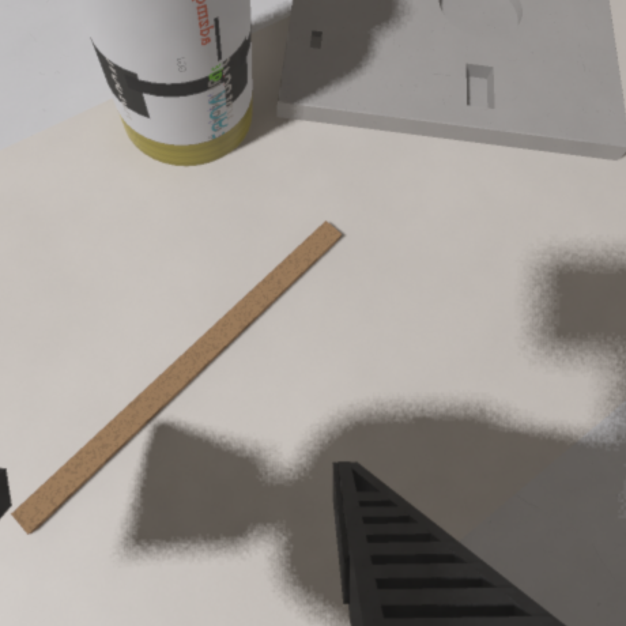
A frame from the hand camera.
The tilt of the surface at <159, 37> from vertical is 0 deg.
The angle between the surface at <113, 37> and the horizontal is 90 deg.
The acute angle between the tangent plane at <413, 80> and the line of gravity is 90 deg.
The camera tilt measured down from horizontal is 71 deg.
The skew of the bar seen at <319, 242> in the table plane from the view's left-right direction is 47 deg.
